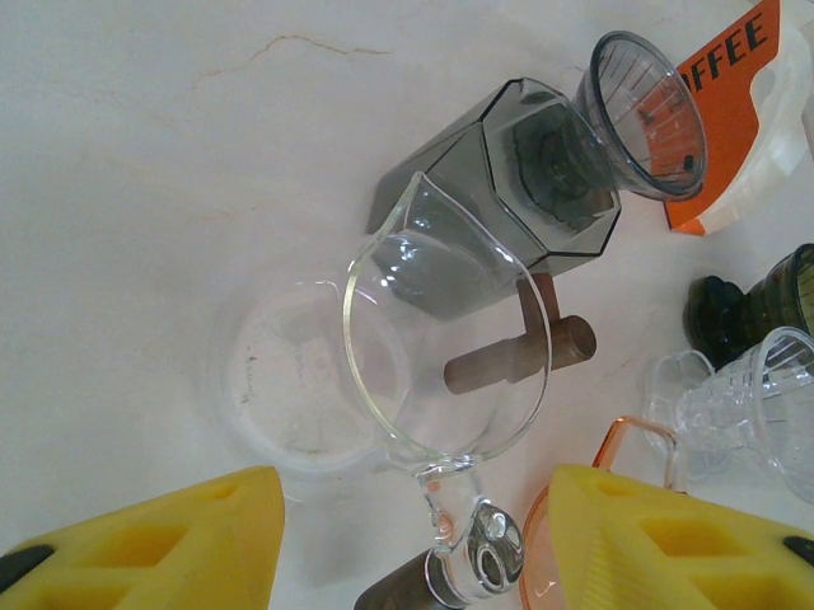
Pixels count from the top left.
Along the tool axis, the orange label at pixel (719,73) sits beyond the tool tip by 13.7 inches.
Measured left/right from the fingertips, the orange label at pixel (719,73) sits 9.2 inches to the right.
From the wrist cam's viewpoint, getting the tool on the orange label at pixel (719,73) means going up.
